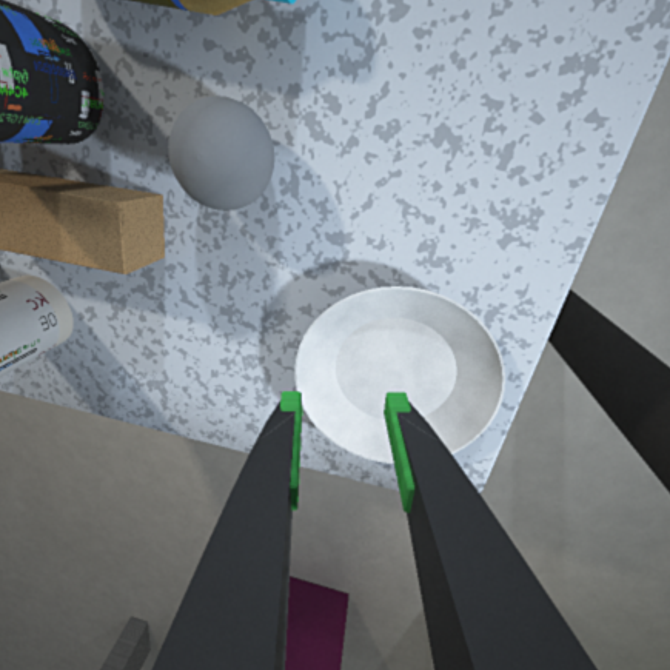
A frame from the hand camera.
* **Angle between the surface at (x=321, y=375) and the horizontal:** 30°
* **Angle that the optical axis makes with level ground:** 64°
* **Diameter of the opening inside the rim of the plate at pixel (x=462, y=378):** 0.132 meters
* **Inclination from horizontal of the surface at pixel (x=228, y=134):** 36°
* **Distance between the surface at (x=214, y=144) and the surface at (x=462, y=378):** 0.206 meters
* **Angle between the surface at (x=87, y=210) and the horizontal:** 0°
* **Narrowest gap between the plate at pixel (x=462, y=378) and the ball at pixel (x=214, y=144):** 0.077 meters
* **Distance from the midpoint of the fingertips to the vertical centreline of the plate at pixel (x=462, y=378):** 0.057 meters
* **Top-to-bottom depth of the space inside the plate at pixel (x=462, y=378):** 0.016 meters
